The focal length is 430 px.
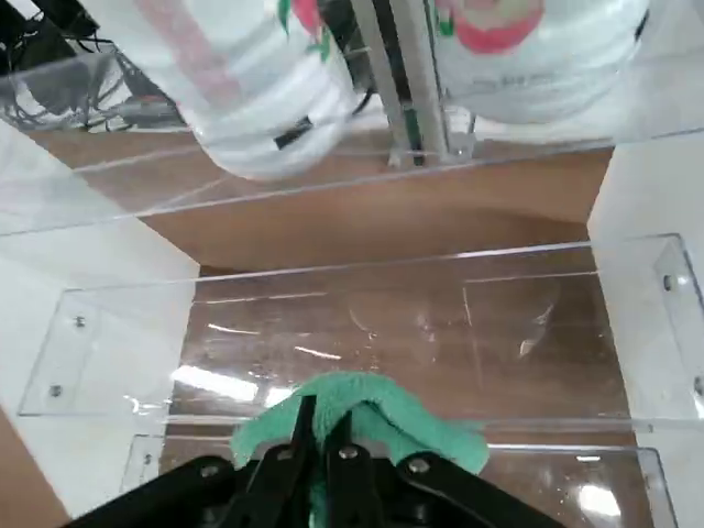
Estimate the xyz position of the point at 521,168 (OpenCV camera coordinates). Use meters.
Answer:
(0.140, -0.080, 0.352)

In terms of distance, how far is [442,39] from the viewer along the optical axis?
5.37 inches

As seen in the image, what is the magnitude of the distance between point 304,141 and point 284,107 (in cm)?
1.5

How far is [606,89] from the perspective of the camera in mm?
129

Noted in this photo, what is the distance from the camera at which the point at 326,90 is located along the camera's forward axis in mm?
146

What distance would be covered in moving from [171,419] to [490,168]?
33.8 cm

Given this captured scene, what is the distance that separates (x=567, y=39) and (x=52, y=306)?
297mm

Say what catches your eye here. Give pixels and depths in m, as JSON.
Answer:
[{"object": "green cloth", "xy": [358, 422], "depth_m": 0.137}]

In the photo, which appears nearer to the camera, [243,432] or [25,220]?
[243,432]

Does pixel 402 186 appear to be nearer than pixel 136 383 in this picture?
No

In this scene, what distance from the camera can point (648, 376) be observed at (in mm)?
227

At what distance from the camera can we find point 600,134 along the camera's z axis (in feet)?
0.63

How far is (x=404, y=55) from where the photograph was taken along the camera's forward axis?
27.2cm

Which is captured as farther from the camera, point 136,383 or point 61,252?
point 136,383

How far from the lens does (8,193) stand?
24.0 cm

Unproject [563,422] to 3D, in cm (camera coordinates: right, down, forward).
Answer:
(13.4, 10.0, 26.9)

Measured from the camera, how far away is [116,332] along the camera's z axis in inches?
11.92

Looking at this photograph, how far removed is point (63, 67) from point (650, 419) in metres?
0.36
